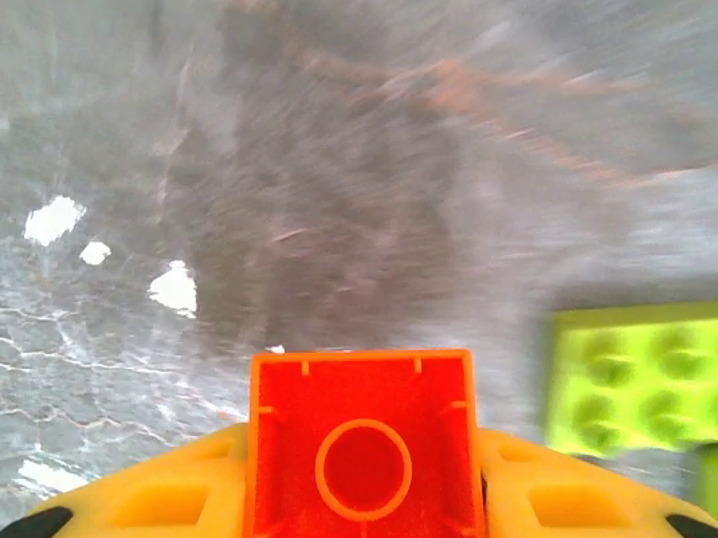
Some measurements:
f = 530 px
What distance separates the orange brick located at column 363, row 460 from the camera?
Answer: approx. 7.5 centimeters
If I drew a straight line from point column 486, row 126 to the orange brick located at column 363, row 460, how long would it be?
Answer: approx. 6.4 centimeters
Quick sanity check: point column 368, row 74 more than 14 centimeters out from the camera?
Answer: no
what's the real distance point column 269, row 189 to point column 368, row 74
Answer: approx. 2.8 centimeters
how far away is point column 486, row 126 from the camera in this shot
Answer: approx. 10.0 centimeters
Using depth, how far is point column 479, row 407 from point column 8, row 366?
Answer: approx. 10.2 centimeters
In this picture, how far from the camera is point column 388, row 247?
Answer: approx. 10.7 centimeters
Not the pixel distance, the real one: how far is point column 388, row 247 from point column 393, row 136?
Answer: approx. 2.2 centimeters
